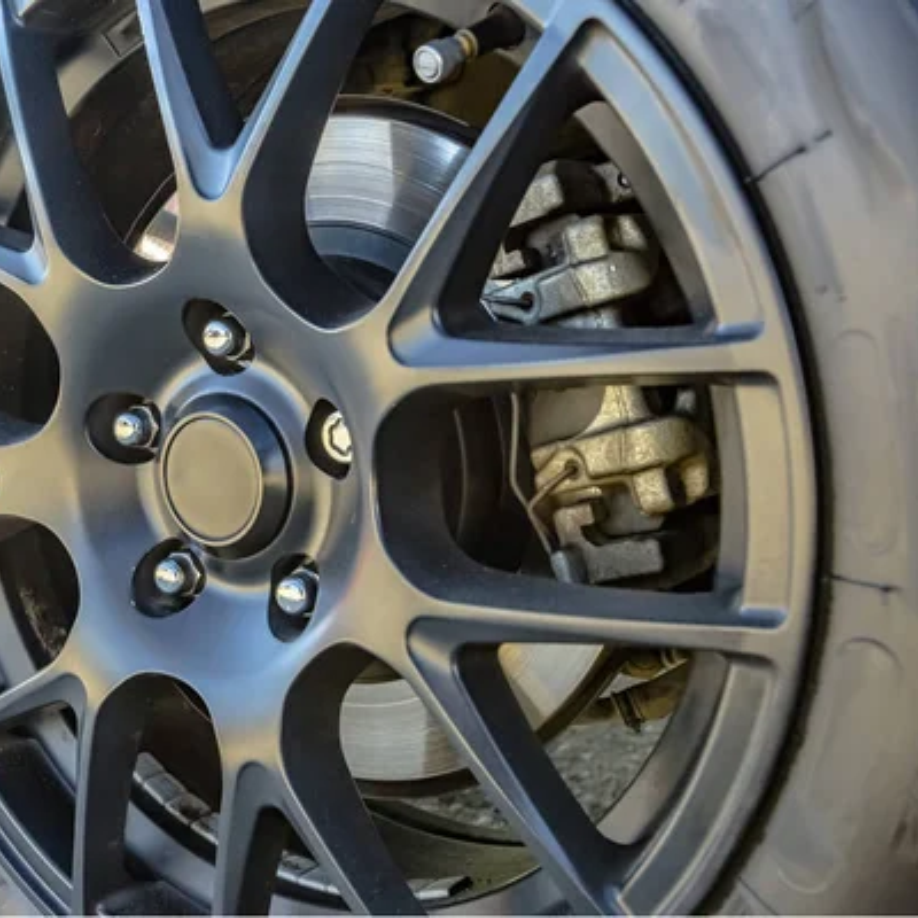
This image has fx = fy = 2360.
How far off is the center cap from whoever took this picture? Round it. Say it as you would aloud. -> one hundred one centimetres
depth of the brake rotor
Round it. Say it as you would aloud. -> one hundred six centimetres
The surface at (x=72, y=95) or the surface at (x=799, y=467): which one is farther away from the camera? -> the surface at (x=72, y=95)
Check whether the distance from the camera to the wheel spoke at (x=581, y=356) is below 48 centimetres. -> no
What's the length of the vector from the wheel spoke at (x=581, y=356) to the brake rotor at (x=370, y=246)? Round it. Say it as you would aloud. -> nineteen centimetres
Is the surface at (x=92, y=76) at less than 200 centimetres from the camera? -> yes
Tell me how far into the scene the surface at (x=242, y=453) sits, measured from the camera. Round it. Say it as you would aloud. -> one hundred centimetres
